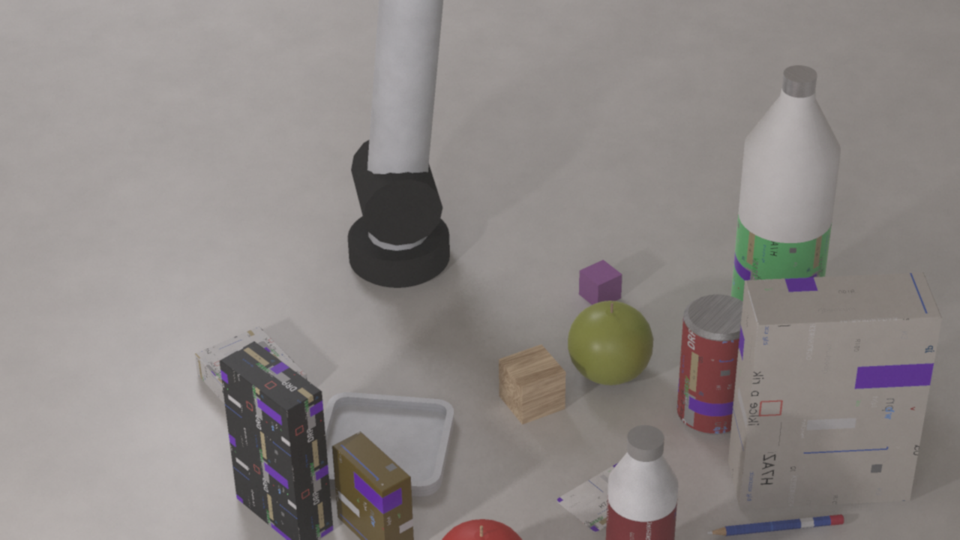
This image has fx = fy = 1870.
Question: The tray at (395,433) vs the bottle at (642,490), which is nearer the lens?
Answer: The bottle is nearer.

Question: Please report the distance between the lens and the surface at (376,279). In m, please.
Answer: 1.94 m from the camera.

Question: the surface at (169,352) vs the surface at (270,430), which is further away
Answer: The farther one is the surface at (169,352).

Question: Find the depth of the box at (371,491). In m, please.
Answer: Somewhere near 1.59 m.

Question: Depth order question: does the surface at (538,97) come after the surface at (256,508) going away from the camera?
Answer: yep

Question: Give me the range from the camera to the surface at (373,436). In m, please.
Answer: I'd say 1.76 m.

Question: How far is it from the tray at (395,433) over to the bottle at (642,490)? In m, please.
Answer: Around 0.32 m, point to point.

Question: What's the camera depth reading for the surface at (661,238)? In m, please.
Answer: It's about 2.01 m away.

